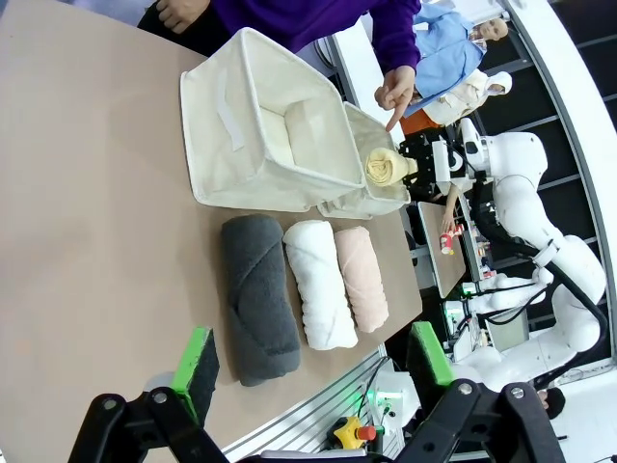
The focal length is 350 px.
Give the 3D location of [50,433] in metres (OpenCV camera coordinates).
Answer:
(-0.227, 0.174, 0.213)

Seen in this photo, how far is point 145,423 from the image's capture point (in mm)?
87

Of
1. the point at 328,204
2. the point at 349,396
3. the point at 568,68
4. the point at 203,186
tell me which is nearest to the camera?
the point at 203,186

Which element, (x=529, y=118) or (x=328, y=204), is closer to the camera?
(x=328, y=204)

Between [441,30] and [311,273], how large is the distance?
1.778 meters

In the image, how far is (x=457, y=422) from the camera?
0.078 metres

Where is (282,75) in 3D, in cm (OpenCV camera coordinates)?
(-4.1, -27.2, 54.9)

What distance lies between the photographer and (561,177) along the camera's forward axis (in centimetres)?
300.5

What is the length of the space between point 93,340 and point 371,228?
764mm

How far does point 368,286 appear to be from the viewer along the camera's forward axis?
2.256 feet

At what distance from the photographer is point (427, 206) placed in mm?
2158

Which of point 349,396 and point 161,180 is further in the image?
point 349,396

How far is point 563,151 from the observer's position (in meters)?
2.951

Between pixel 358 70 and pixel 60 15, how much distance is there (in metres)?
1.239

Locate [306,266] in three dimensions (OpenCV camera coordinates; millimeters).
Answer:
(-2, 46, 543)

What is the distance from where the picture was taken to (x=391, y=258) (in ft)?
3.288

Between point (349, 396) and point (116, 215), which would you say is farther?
point (349, 396)

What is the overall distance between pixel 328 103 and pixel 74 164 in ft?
1.559

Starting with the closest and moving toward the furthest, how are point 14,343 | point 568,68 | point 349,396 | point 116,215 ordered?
point 14,343
point 116,215
point 349,396
point 568,68

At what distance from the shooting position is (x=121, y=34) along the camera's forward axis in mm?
392

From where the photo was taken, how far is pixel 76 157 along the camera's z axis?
31.4 cm

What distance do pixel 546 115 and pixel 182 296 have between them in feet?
13.172

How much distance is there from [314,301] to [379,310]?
0.705 feet
